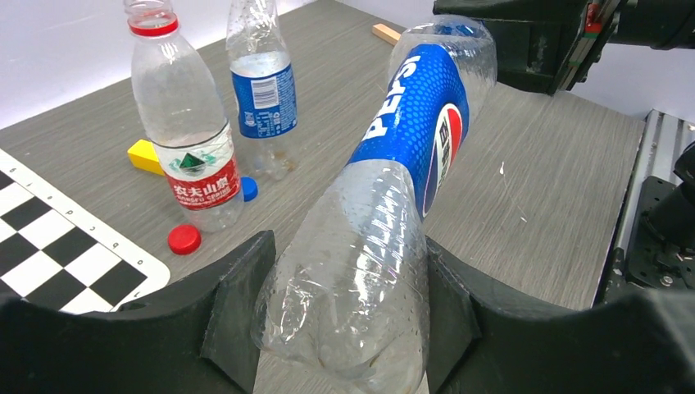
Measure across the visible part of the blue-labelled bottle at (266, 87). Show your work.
Real span ≈ 6.1 cm
Edge pixels: (235, 92), (294, 84)
Span in the image = √((294 − 235)² + (92 − 84)²) = 60 px
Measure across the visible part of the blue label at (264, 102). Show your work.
Real span ≈ 5.9 cm
Edge pixels: (239, 106), (295, 99)
Span in the image = √((295 − 239)² + (106 − 99)²) = 56 px
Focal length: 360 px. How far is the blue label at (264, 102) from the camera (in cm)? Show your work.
Depth = focal length × real span / span in the image = 360 × 5.9 / 56 = 37.9 cm
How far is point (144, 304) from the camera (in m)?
0.074
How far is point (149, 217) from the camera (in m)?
0.391
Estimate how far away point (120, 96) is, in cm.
52.8
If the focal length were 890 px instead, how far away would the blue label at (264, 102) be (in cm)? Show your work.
Depth = focal length × real span / span in the image = 890 × 5.9 / 56 = 93.8 cm
